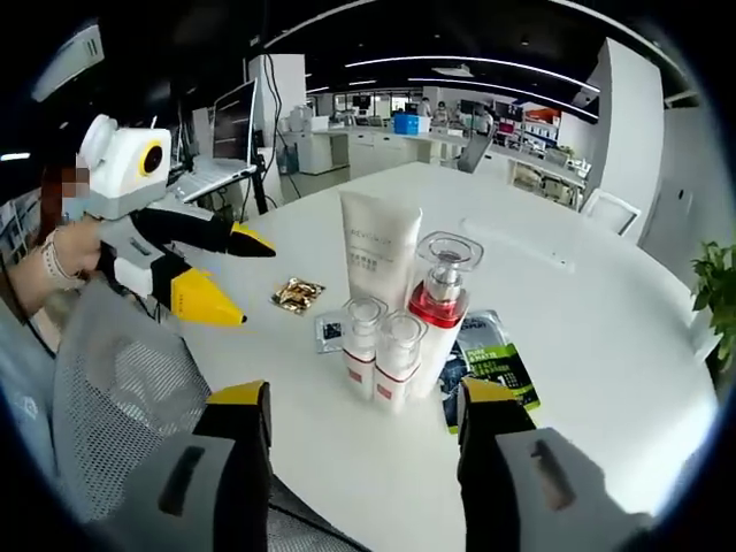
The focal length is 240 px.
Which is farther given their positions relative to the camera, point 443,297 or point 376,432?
point 376,432

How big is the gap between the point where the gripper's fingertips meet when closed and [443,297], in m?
0.059

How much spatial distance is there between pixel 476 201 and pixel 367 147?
95.03 inches

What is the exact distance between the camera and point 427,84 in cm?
405.5

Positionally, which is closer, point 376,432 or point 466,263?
point 466,263

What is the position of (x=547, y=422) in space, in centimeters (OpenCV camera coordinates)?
(20.1, 16.1, 17.2)

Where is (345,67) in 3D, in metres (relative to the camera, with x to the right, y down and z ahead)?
(-0.417, -4.477, 3.759)

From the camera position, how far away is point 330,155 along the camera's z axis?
337.5 cm

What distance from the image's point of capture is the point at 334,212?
23.20 inches

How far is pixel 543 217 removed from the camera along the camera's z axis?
1.987ft

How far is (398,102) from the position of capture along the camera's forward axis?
436.2 cm

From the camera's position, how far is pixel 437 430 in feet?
0.628

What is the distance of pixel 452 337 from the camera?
0.527 ft

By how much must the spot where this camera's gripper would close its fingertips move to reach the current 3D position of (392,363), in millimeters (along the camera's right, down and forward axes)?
(7, 3, 26)

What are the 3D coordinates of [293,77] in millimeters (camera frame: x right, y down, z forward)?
(-1226, -3420, 3007)

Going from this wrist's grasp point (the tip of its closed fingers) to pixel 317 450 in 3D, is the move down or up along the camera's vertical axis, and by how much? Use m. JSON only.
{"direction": "down", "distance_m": 0.106}

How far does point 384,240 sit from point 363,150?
9.795 feet

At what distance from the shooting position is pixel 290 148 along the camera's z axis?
3.358m

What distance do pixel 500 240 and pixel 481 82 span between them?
561.4 cm

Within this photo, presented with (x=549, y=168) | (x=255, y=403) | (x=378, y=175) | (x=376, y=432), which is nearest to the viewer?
(x=255, y=403)

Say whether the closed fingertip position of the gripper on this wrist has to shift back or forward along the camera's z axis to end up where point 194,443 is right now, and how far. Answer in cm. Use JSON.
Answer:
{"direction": "back", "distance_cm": 7.9}

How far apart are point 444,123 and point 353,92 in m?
2.115

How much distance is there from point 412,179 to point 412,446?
0.834 m

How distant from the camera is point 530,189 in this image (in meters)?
3.109

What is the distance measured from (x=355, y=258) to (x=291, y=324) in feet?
0.582

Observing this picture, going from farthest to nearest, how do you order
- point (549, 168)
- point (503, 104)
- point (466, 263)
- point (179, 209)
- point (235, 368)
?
1. point (503, 104)
2. point (549, 168)
3. point (235, 368)
4. point (179, 209)
5. point (466, 263)

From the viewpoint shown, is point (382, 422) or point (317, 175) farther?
point (317, 175)
